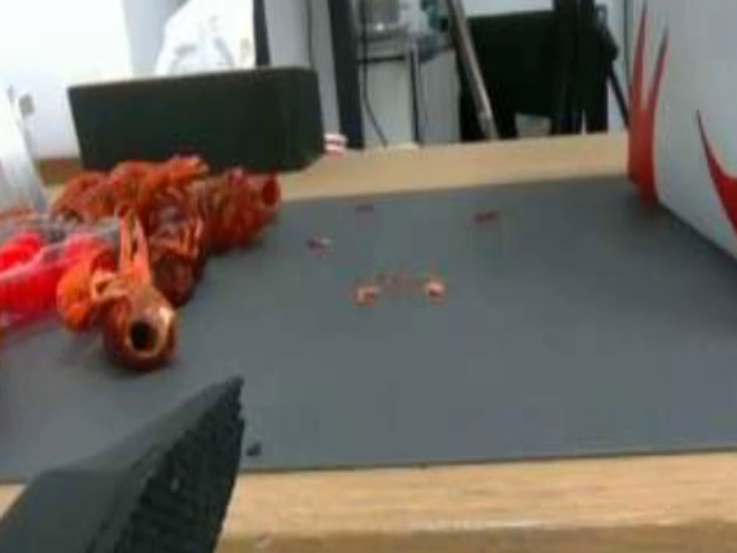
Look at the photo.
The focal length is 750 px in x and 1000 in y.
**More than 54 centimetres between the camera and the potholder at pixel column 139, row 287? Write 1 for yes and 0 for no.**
I don't see any potholder in this image.

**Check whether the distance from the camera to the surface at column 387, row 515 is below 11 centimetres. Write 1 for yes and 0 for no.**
0

